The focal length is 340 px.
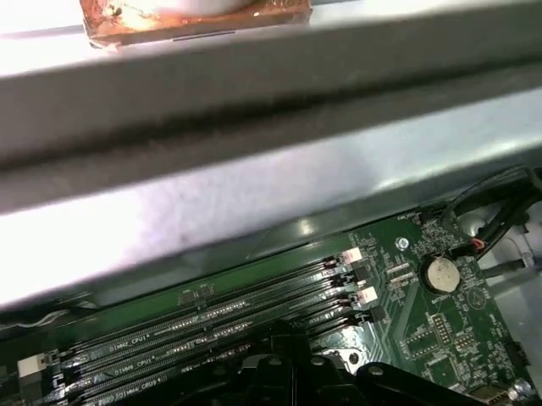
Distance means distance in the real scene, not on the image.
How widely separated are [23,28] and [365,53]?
262 millimetres

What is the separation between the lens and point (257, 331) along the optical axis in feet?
0.545

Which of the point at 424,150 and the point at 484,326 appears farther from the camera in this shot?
the point at 484,326

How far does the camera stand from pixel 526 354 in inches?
7.38

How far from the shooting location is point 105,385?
5.82 inches

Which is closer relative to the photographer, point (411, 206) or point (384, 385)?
point (384, 385)

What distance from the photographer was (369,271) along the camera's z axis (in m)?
0.187

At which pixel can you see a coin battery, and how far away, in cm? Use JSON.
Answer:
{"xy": [440, 272], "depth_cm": 18.8}

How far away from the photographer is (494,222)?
22.2 centimetres

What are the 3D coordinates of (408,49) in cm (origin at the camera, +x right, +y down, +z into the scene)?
(1.5, -1.7, 3.5)

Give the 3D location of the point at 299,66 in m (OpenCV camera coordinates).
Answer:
(0.003, -0.013, 0.032)

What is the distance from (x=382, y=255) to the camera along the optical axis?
7.52 inches

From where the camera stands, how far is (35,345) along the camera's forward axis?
0.146 meters

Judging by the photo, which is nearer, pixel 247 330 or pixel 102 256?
pixel 102 256

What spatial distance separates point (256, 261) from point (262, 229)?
5.87 inches

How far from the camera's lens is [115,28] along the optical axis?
21.4 cm

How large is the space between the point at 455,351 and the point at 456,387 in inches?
0.71

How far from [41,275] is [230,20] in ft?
0.819
